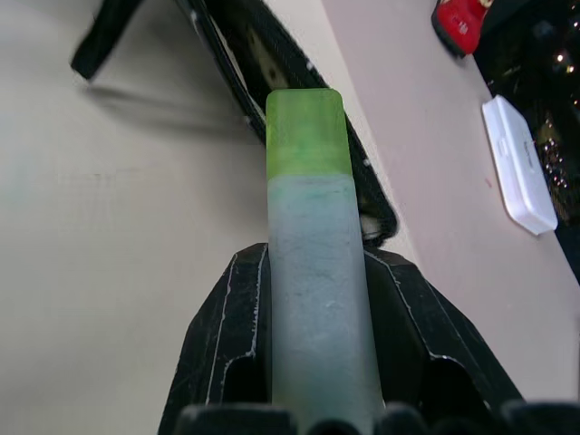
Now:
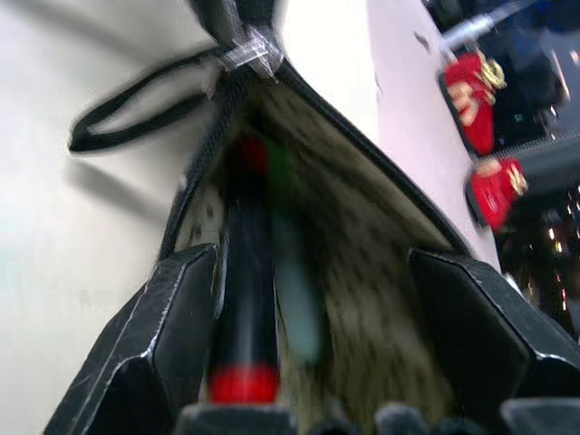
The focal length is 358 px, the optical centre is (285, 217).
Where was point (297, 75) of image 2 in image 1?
out of view
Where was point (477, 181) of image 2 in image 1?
[442, 10]
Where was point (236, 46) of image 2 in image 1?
out of view
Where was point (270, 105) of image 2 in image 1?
out of view
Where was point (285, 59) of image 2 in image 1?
out of view
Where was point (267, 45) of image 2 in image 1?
out of view
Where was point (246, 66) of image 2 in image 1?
out of view
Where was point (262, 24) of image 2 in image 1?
out of view
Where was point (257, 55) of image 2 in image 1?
out of view
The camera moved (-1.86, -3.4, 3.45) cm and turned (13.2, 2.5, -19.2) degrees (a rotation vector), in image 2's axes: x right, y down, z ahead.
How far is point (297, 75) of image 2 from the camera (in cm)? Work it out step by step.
In image 1: out of view, so can't triangulate
Depth ~ 9.6 cm
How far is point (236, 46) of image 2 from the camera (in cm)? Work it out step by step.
In image 1: out of view, so can't triangulate
Depth ~ 9.5 cm
